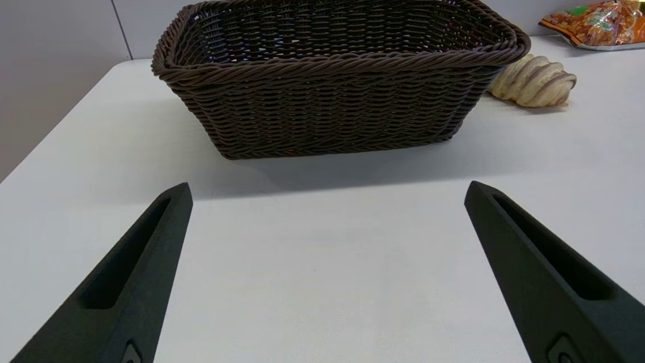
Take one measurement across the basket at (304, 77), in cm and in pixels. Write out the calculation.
Actual span: about 25.9 cm
Opposite edges: (161, 79), (492, 79)
Span in the image = 492 - 161 = 331 px
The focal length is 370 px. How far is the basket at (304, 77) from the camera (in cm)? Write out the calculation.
Depth = focal length * actual span / span in the image = 370 * 25.9 / 331 = 29.0 cm
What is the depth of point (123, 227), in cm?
29.1
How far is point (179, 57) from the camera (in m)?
0.314
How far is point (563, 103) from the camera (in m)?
0.409
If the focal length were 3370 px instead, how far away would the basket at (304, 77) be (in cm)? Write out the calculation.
Depth = focal length * actual span / span in the image = 3370 * 25.9 / 331 = 263.7 cm
